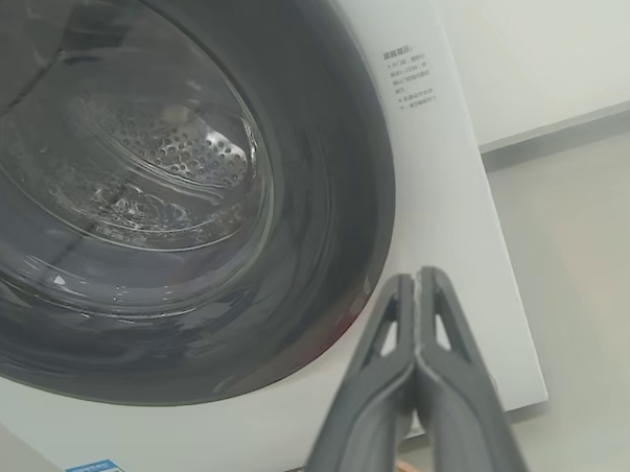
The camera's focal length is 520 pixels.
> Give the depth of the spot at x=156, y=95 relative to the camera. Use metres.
Approximately 0.444 metres.
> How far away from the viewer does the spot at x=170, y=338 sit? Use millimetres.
Somewhere near 500 millimetres.
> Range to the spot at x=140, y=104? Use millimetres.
The spot at x=140, y=104 sits about 450 millimetres away.
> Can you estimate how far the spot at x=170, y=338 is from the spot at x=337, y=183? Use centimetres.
Close to 24.2 centimetres.
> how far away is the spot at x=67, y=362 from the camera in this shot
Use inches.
Somewhere near 19.3 inches.
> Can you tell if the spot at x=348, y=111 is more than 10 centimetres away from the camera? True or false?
True
